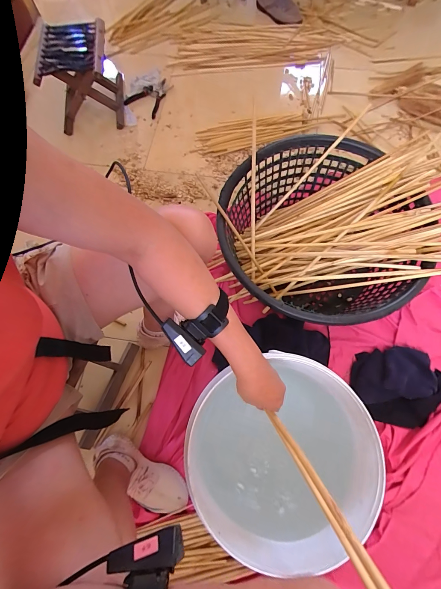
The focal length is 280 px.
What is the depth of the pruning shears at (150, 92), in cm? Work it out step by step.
Edge pixels: (168, 87), (152, 120)
Real size across the view ≈ 14.5 cm
Apparent size = √((168 − 152)² + (120 − 87)²) = 37 px
Depth = focal length × real size ÷ apparent size = 280 × 14.5 ÷ 37 = 109.7 cm
